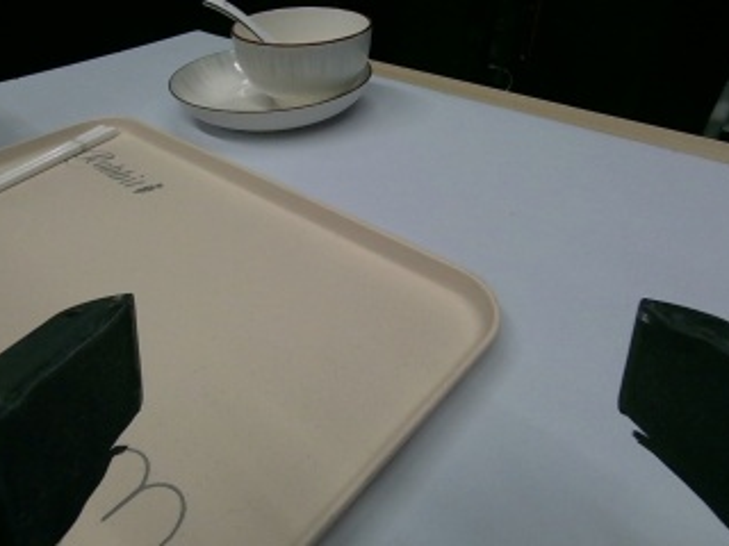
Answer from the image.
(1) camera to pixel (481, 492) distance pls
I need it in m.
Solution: 0.177 meters
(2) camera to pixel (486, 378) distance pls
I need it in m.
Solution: 0.215 meters
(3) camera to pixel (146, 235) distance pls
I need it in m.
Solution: 0.290 meters
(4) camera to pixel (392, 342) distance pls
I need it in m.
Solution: 0.227 meters
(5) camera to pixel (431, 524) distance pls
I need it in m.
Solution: 0.168 meters
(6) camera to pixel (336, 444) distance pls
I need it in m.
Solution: 0.189 meters
